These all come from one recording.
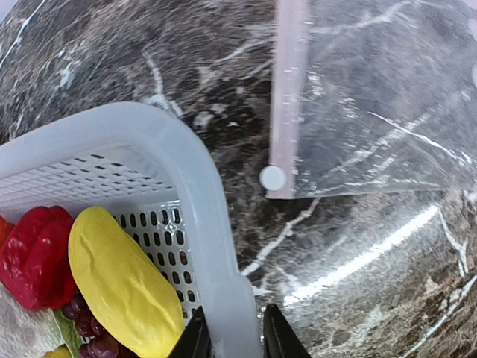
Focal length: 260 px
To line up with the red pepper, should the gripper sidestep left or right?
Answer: left
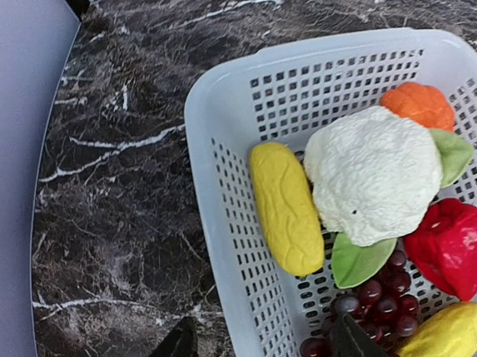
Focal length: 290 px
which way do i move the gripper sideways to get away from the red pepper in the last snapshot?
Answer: left
